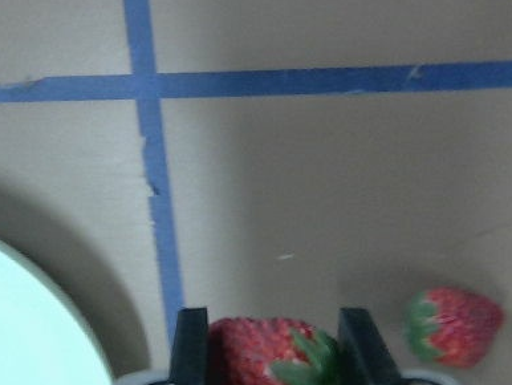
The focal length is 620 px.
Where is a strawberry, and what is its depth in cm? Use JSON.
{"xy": [454, 323], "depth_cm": 22.9}
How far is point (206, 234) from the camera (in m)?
0.257
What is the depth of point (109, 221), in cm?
26.1
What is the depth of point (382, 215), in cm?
24.3
